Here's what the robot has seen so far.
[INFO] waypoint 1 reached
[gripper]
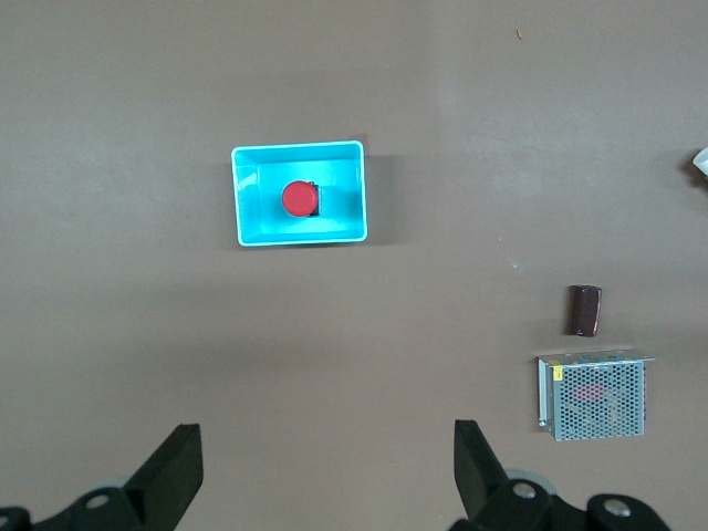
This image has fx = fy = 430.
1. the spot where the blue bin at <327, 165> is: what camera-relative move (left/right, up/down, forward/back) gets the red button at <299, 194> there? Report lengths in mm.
right 26mm, up 49mm, forward 72mm
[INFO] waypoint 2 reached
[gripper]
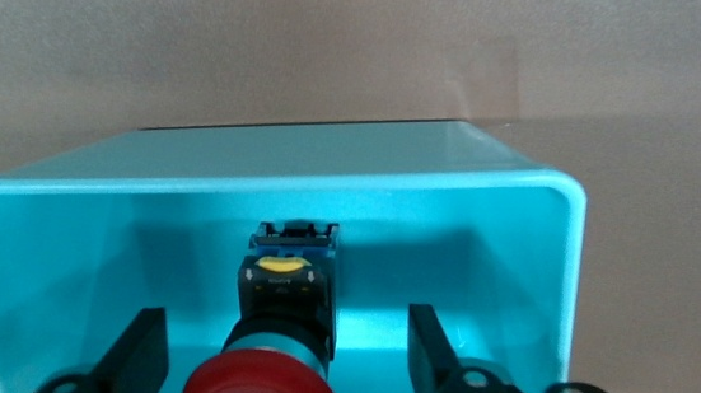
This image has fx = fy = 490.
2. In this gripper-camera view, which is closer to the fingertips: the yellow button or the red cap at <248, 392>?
the yellow button
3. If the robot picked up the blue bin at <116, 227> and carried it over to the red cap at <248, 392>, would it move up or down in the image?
down
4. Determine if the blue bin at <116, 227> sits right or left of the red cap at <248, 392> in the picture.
left
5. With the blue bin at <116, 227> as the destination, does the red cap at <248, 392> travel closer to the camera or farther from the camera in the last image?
farther
